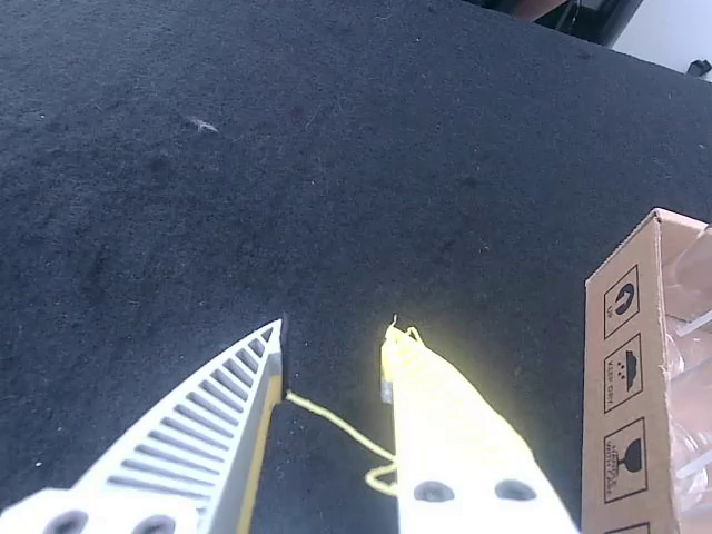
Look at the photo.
(1) In terms of distance from the camera, does the brown cardboard box at (634,367) exceed the spot at pixel (303,21)?
Solution: Nope.
